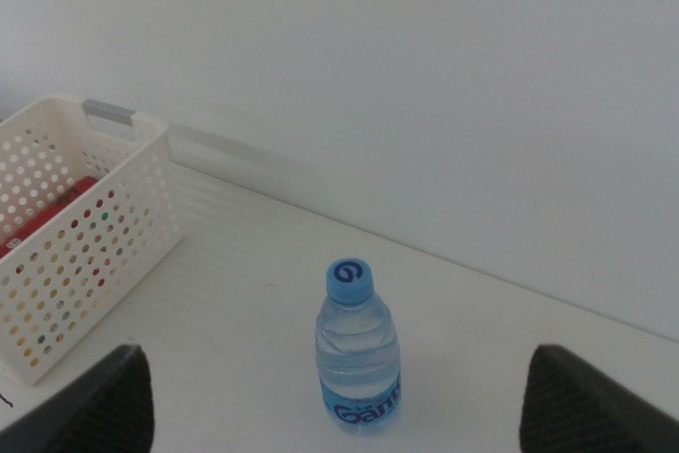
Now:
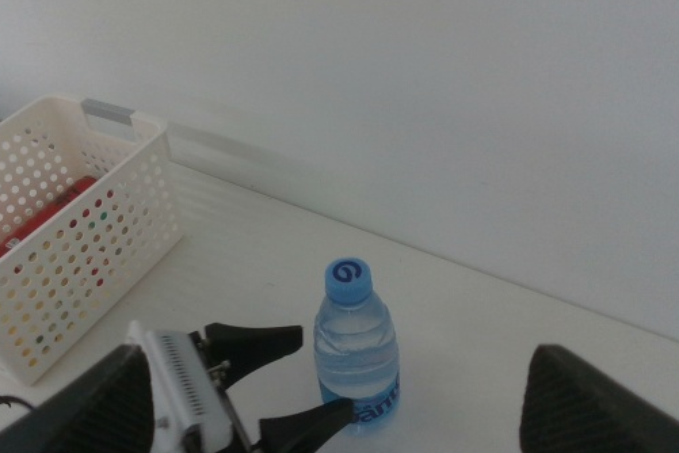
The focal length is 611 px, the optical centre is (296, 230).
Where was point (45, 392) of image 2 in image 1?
[46, 392]
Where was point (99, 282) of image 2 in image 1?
[100, 283]
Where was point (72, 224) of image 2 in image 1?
[73, 224]
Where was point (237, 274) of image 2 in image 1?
[238, 274]
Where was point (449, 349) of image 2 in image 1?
[449, 349]
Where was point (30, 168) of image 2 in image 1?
[31, 169]
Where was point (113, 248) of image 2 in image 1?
[114, 249]
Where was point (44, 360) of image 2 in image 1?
[45, 360]
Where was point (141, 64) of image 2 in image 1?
[142, 64]
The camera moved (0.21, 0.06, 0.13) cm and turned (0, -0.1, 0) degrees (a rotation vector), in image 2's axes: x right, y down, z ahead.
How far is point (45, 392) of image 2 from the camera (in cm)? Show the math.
In image 1: (46, 392)
Lens distortion: small
Corrected for the turn = (46, 392) rotated by (0, 0.1, 0) degrees = (47, 392)
Shift in x = 47 − 45 = 2 px, too small to triangulate
Depth ≈ 55.0 cm
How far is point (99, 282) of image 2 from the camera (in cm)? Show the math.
In image 1: (100, 283)
Lens distortion: small
Corrected for the turn = (100, 283) rotated by (0, 0.1, 0) degrees = (101, 283)
Shift in x = 101 − 99 = 2 px, too small to triangulate
Depth ≈ 58.7 cm
